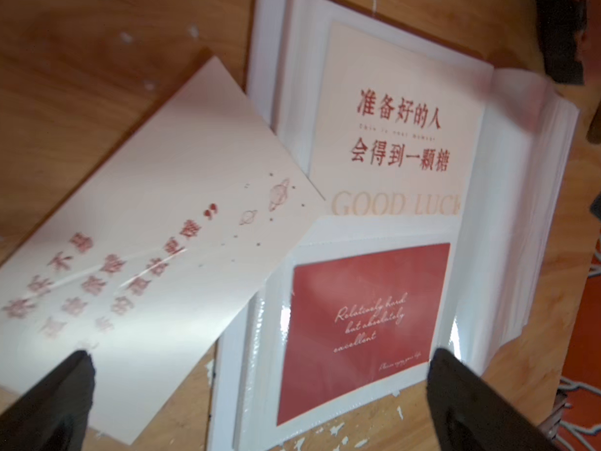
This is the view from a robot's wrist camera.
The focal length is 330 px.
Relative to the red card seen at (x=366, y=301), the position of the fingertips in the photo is lower.
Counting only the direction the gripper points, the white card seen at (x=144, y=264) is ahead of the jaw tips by 0.05 m.
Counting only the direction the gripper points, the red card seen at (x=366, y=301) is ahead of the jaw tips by 0.10 m.
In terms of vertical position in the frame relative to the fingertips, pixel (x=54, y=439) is further down.
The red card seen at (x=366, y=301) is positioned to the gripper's right.
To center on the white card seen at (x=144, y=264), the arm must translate left.
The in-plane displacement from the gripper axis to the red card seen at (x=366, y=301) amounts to 0.07 m to the right and 0.08 m down.
